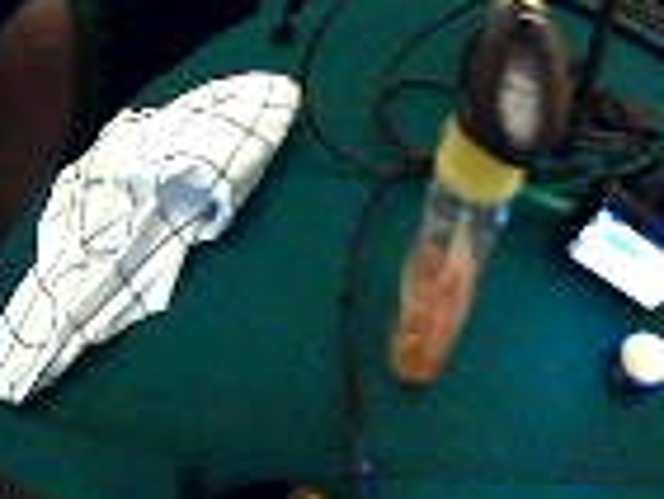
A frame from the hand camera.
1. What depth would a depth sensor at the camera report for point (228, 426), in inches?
Somewhere near 10.5 in.
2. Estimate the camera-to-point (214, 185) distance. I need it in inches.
Roughly 12.8 in from the viewpoint.
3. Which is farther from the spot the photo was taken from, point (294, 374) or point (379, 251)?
My answer is point (379, 251).
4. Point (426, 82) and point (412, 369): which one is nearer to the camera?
Point (412, 369) is in front.
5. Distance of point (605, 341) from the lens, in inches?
Close to 10.9 in.
